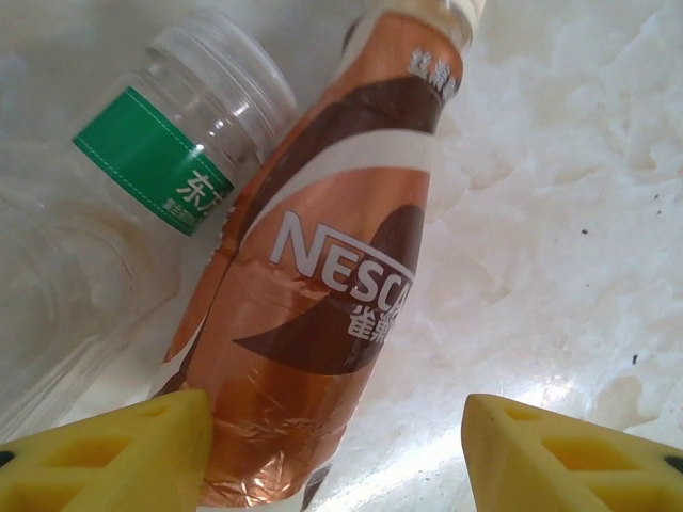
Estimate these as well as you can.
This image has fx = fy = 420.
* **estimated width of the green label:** 1.8 centimeters
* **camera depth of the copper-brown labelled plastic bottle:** 9.4 centimeters
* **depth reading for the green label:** 9.7 centimeters
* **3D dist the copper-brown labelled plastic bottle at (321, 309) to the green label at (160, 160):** 5.1 centimeters
